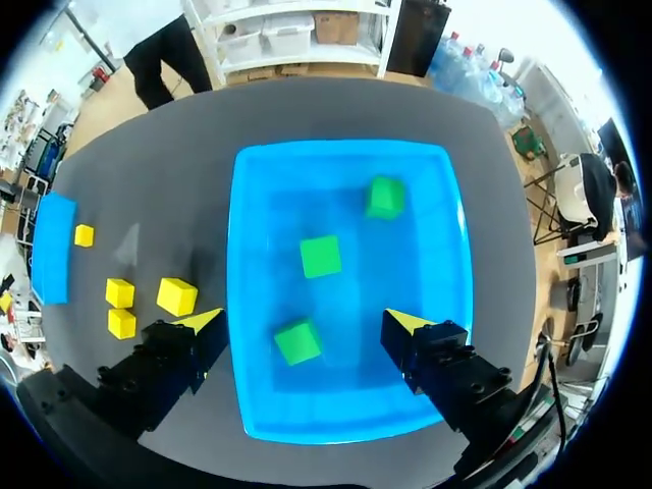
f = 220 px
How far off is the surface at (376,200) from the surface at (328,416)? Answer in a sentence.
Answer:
The vector from the surface at (328,416) to the surface at (376,200) has a length of 22.2 cm.
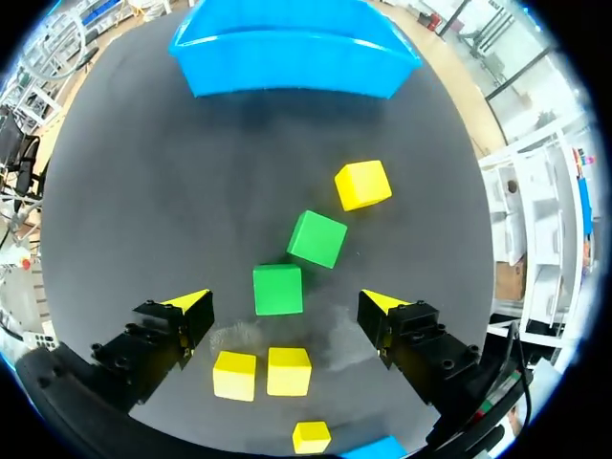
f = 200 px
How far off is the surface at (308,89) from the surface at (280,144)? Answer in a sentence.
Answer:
The vector from the surface at (280,144) to the surface at (308,89) has a length of 7.4 cm.
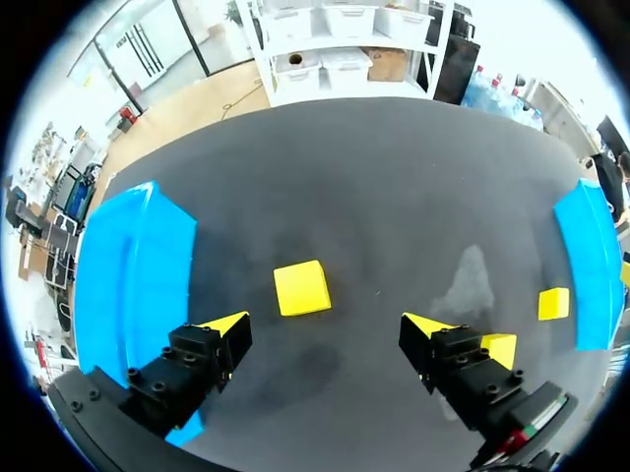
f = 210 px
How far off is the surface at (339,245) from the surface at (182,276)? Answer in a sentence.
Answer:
The vector from the surface at (182,276) to the surface at (339,245) has a length of 14.0 cm.
